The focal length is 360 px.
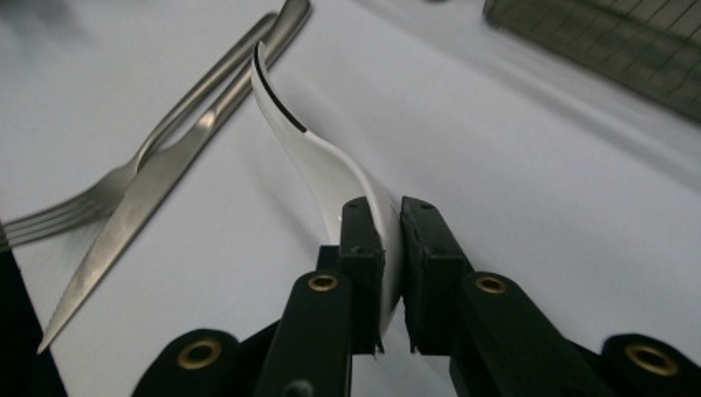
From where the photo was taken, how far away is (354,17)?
8.73 inches

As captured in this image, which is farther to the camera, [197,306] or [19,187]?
[19,187]

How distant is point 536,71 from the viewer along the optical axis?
0.602 ft

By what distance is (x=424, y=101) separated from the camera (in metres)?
0.182

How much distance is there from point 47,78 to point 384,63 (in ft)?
0.727

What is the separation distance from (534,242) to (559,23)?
0.110 metres

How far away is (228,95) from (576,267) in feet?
0.604

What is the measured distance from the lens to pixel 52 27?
0.267 meters

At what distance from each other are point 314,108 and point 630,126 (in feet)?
0.488

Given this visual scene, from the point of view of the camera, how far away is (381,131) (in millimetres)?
177

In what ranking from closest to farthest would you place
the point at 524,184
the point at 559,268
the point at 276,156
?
1. the point at 559,268
2. the point at 524,184
3. the point at 276,156

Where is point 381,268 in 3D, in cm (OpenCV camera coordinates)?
(0.6, 1.5, 7.6)

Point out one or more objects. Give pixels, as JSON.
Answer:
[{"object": "white curved spoon", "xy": [319, 162]}]

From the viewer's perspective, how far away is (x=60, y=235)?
6.57 inches

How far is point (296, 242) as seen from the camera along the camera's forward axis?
0.153 meters

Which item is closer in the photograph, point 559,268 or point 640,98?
point 559,268

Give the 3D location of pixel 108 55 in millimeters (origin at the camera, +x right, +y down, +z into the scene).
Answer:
(-162, -96, 238)

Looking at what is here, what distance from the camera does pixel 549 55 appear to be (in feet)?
0.614
